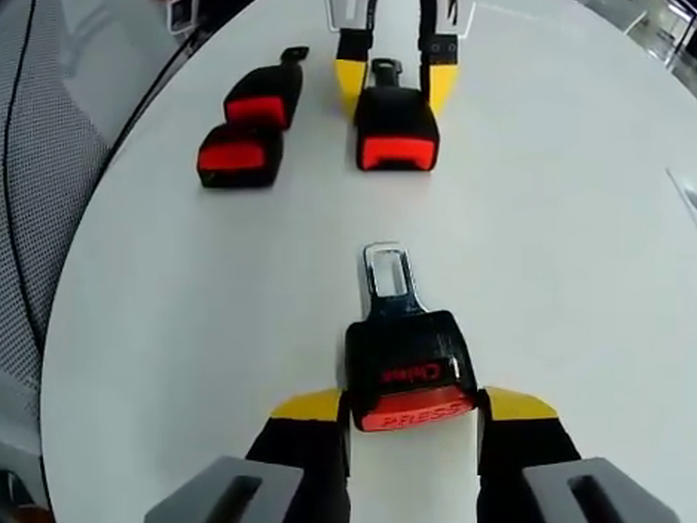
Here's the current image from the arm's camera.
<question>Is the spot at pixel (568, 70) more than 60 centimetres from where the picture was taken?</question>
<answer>no</answer>
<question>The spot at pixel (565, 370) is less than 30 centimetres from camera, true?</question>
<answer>yes</answer>
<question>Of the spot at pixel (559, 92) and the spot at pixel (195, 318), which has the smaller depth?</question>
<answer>the spot at pixel (195, 318)</answer>
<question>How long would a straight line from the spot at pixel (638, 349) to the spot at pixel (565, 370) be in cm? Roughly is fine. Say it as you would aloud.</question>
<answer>seven centimetres</answer>
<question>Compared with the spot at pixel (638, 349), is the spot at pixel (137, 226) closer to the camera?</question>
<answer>no</answer>
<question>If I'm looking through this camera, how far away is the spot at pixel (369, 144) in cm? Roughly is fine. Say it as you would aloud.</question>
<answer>eighteen centimetres</answer>
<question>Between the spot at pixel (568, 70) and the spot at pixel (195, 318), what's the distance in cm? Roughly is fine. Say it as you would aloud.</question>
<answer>fifty-two centimetres</answer>
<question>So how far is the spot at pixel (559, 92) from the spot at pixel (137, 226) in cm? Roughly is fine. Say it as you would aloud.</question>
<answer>forty-four centimetres</answer>
